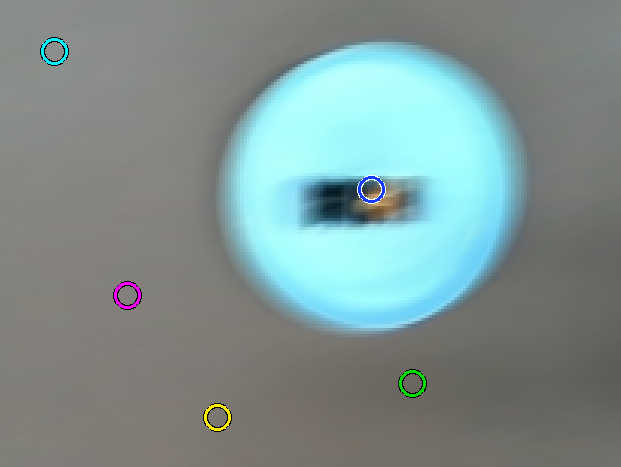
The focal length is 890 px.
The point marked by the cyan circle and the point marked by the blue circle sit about 229 millimetres from each other.
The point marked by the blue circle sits 577 millimetres from the camera.
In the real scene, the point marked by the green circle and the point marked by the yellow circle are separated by 141 millimetres, point to point.
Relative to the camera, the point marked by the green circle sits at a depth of 631 millimetres.
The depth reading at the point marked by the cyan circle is 592 millimetres.
